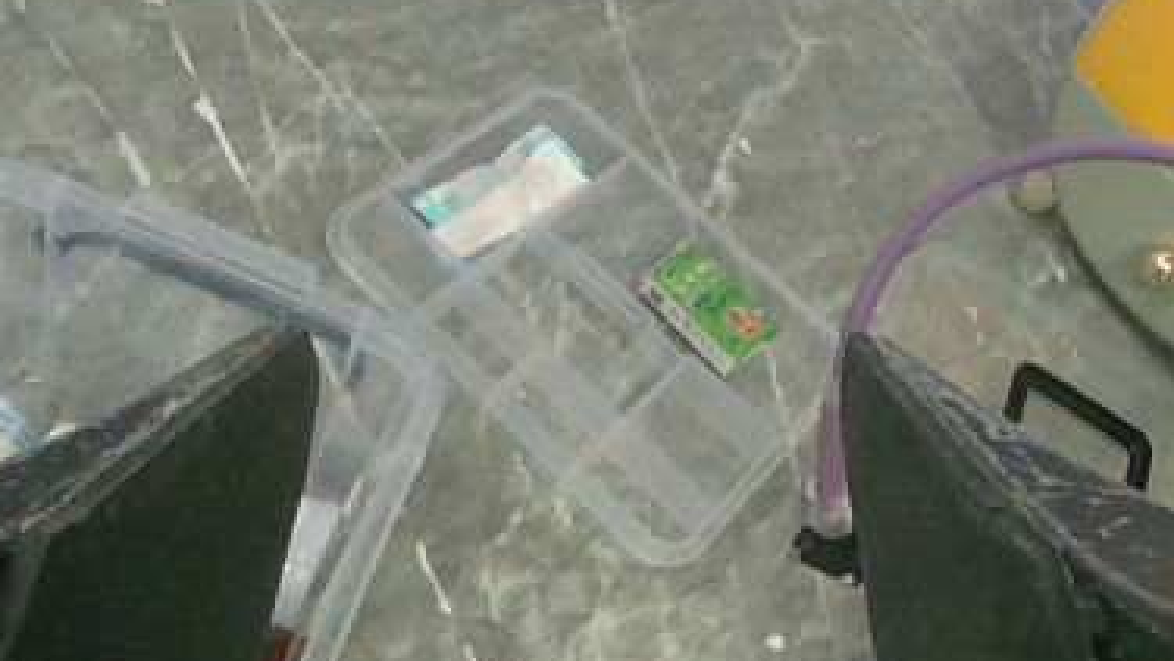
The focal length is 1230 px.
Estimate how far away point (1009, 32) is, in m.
0.814
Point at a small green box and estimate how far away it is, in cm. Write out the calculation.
Pixel: (699, 299)
Edges: (663, 259), (753, 355)
Size in pixels = sqrt((753 - 663)**2 + (355 - 259)**2) = 132 px
True size ~ 6.2 cm
Distance = focal length * true size / size in pixels = 1230 * 6.2 / 132 = 57.8 cm
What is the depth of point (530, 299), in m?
0.551
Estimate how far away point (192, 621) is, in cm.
11.4
